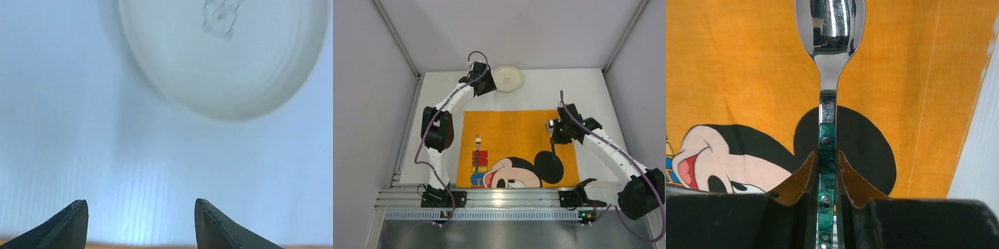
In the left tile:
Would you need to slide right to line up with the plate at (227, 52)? yep
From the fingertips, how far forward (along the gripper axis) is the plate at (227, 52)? 6.8 inches
